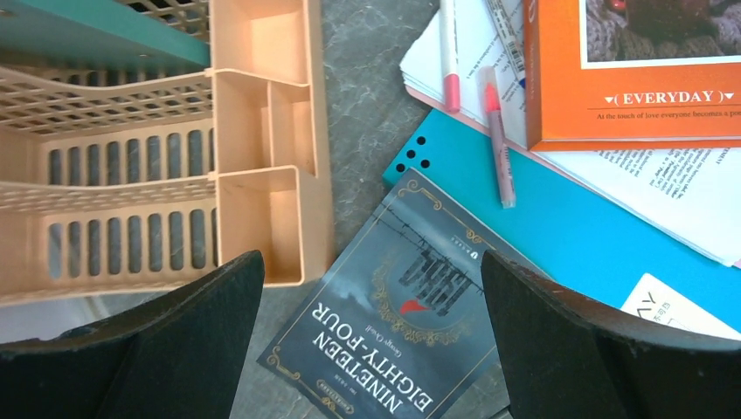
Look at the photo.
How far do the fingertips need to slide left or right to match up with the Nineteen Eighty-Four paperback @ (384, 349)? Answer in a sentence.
Measured sideways from the fingers, the position of the Nineteen Eighty-Four paperback @ (384, 349) is 0.9 centimetres right.
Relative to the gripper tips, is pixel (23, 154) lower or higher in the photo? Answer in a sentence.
In the photo, pixel (23, 154) appears higher than the gripper tips.
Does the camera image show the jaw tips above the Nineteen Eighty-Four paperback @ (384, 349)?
Yes.
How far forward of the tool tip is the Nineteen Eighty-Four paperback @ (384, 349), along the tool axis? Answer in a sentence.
To be level with the Nineteen Eighty-Four paperback @ (384, 349), the gripper must still advance 2.7 centimetres.
